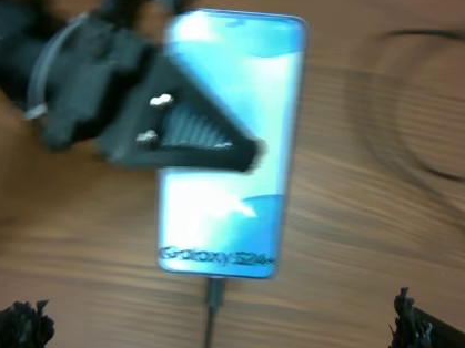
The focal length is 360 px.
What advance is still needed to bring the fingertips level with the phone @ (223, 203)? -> 0.11 m in the pointing direction.
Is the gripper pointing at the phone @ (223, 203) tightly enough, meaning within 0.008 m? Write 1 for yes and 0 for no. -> 0
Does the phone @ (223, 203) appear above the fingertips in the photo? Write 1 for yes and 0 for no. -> 1.
